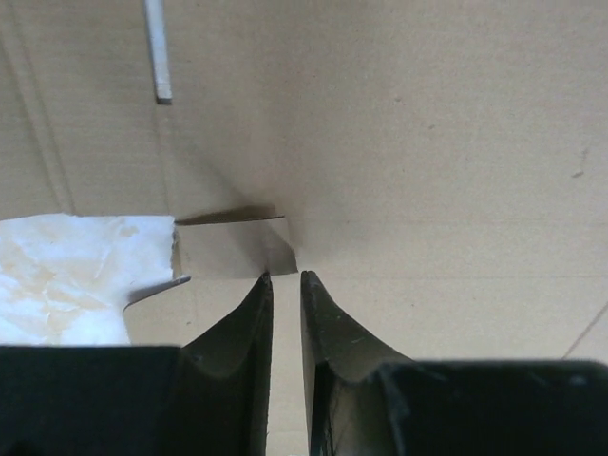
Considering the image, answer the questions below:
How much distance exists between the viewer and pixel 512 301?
19.2 centimetres

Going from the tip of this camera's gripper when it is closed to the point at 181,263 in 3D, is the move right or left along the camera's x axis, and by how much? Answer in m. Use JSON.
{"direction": "left", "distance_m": 0.041}

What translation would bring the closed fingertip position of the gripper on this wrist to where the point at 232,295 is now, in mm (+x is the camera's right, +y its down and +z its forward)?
(-24, 9, 19)

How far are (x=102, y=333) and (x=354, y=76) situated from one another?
14.9 cm

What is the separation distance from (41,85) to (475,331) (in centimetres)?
20.5

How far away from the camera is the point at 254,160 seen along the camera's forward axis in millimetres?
129

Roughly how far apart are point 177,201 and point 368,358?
8.6 cm

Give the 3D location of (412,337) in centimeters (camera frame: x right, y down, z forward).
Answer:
(5.3, 5.4, 20.3)

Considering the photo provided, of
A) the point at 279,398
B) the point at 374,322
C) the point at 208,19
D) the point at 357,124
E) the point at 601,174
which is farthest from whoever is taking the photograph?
the point at 279,398

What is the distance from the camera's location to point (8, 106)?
10.9 cm

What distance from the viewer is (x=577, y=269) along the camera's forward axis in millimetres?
182

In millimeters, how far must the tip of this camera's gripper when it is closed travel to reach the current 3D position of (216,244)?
30

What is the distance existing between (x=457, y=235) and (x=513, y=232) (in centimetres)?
2.3

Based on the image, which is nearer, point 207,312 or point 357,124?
point 357,124

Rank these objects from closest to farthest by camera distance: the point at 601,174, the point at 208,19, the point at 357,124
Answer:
the point at 208,19
the point at 357,124
the point at 601,174

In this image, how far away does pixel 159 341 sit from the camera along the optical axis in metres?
0.18

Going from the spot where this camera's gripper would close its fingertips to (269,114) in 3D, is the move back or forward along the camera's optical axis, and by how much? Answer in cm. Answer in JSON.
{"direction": "back", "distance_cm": 3.0}

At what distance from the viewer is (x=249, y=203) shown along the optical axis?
0.14m

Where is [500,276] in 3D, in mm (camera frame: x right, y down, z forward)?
(84, 21, 179)

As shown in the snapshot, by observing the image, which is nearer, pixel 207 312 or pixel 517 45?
pixel 517 45

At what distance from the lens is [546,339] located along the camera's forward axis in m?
0.22

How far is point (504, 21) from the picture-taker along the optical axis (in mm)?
110

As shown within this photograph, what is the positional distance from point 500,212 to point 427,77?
64 millimetres

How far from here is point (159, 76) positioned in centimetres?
10.9

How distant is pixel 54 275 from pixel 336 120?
0.12 m

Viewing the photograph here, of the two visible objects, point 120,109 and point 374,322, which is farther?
point 374,322

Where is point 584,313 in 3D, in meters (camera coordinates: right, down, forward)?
(0.138, 0.042, 0.205)
